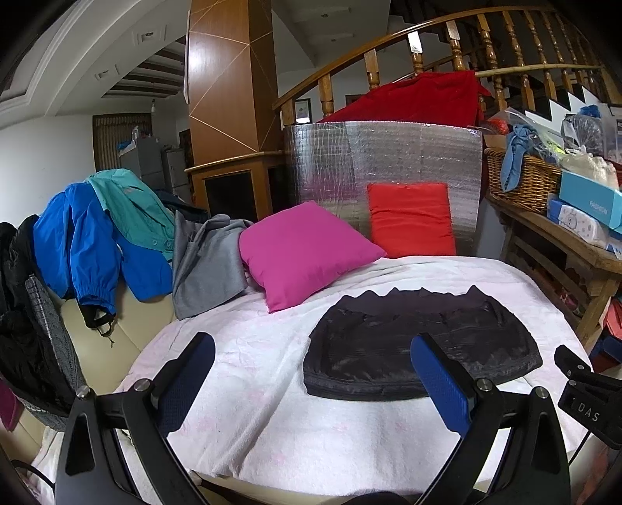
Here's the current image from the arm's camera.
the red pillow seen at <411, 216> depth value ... 101 cm
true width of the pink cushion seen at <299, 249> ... 37 cm
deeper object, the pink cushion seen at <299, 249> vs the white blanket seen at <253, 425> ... The pink cushion
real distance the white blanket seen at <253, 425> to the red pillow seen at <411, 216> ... 101 cm
